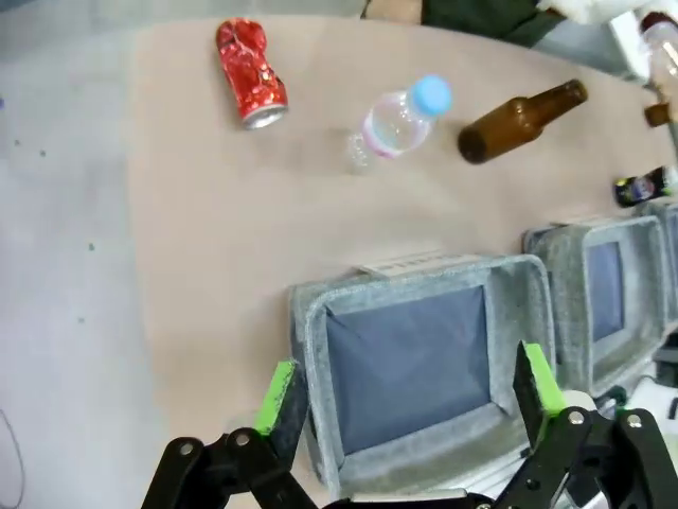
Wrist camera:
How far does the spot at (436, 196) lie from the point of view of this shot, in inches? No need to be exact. 18
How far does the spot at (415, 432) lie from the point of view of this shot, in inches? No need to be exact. 16
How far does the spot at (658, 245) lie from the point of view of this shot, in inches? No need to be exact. 20
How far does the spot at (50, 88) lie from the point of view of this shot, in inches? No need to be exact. 42
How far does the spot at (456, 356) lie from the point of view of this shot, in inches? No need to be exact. 17
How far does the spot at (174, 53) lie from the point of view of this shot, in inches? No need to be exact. 15
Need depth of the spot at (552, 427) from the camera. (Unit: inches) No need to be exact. 3
